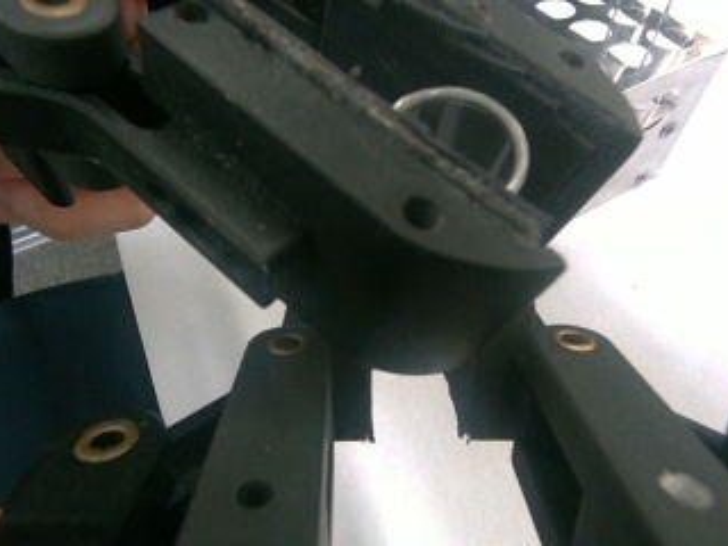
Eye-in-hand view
Operator: Roughly how far is point (629,417) from point (146,319) in the actual scene in mm?
Robot: 218
Operator: Roughly how far is point (619,260) from point (105,460) in the actual scene in mm?
Robot: 232
Operator: Roughly how far is point (192,285) from point (128,278) in the actual scene in mm?
Robot: 36
Operator: Who's closer to the camera, point (167,269) or point (629,417)?
Robot: point (629,417)
Operator: Please tell me the depth of point (619,260) as seen from the camera. (Unit: mm)
Robot: 234
Operator: Depth reading at point (146,319) in mm?
Robot: 236
